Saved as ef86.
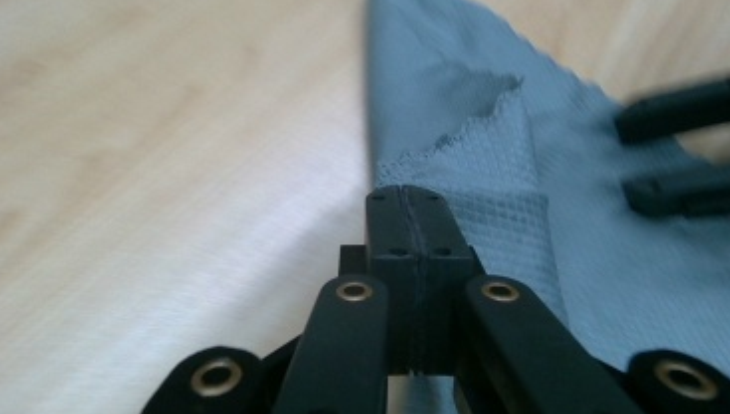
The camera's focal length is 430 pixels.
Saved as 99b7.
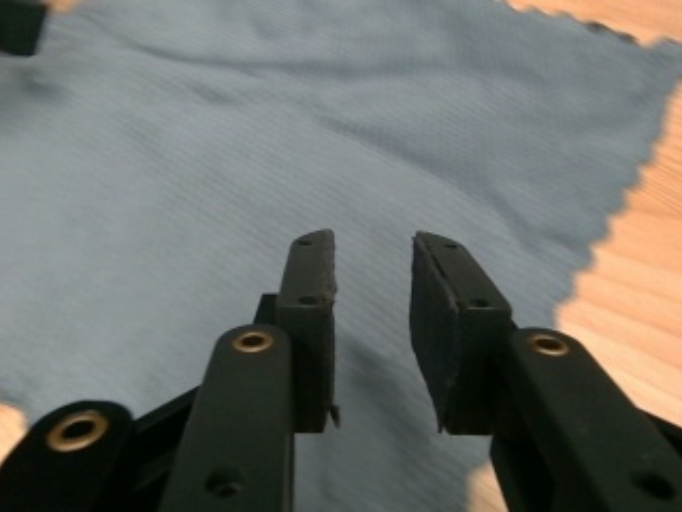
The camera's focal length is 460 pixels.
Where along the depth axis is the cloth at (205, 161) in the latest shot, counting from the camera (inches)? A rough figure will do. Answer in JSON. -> {"answer_in": 6}
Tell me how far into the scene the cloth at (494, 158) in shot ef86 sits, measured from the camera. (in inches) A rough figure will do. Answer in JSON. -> {"answer_in": 6}
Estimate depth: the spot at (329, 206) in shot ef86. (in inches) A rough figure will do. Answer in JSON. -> {"answer_in": 7}
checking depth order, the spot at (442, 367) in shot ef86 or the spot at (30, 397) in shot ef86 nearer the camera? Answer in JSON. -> {"answer": "spot at (442, 367) in shot ef86"}
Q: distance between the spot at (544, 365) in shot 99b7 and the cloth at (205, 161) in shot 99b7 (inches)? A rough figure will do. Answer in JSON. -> {"answer_in": 5}
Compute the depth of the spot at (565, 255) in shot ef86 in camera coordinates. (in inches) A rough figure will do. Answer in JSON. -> {"answer_in": 6}
